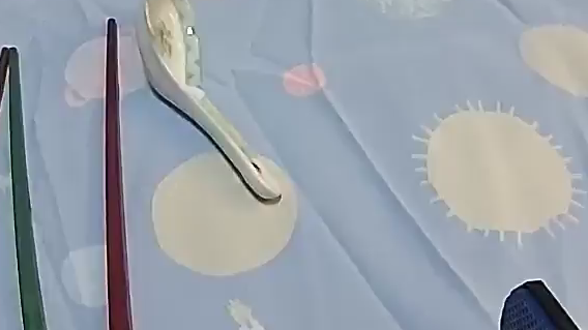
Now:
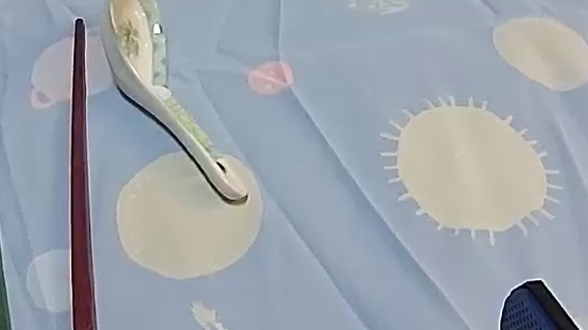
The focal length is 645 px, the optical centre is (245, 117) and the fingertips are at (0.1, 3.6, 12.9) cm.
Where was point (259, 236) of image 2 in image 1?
[294, 235]
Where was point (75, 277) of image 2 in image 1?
[110, 273]
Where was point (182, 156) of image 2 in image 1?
[217, 156]
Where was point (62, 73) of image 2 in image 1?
[95, 72]
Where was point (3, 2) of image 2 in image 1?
[35, 0]
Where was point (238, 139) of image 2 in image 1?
[273, 140]
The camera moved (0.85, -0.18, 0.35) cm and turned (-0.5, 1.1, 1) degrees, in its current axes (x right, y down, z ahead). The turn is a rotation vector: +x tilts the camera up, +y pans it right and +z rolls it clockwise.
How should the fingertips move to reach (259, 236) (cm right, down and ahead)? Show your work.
Match in image 1: (294, 235)
Lens distortion: small
Without the rotation = (294, 235) rotated by (0.5, -1.1, -1) degrees = (283, 228)
Parallax in x = 283 − 259 = 24 px
Pixels from centre = 283 − 245 = 38 px
Depth = (focal length × move right − pixels from centre × move ahead) ÷ parallax = (645 × 0.85 − 38 × 0.35) ÷ 24 = (548.25 − 13.3) ÷ 24 = 534.95 ÷ 24 = 22.3 cm
Right of the camera = (x − centre x) × depth ÷ focal length = (259 − 245) × 22.3 ÷ 645 = 0.5 cm
Down from the camera = (y − centre y) × depth ÷ focal length = (236 − 117) × 22.3 ÷ 645 = 4.1 cm
From the fingertips = (right, down, depth) − fingertips = (0.5, 4.1, 22.3) − (0.1, 3.6, 12.9) = (0.4, 0.5, 9.4) cm
Would closing now pinch that exact spot? no
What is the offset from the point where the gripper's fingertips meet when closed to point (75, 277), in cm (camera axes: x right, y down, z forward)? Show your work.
Match in image 1: (110, 273)
Lens distortion: too large to triangulate
Depth ≈ 20.4 cm
Right of the camera ≈ -5.7 cm
Down from the camera ≈ 5.3 cm
From the fingertips = (right, down, depth) − fingertips = (-5.7, 5.3, 20.4) − (0.1, 3.6, 12.9) = (-5.8, 1.7, 7.5) cm
Would closing now pinch that exact spot? no
